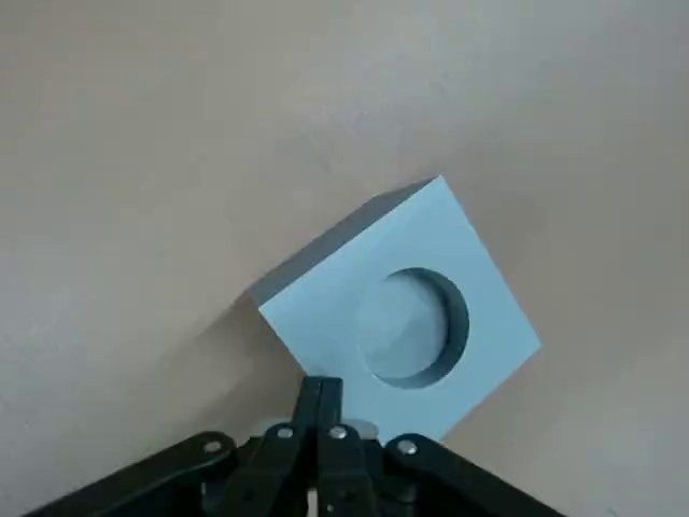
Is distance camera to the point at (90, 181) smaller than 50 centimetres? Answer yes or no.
Yes
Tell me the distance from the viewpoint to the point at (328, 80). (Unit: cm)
23.3 centimetres
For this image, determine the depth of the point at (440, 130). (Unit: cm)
25.1 centimetres
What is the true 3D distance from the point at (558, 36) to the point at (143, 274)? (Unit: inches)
11.5 inches
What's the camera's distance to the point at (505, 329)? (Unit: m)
0.179 metres
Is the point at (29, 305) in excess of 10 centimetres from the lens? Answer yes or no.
Yes
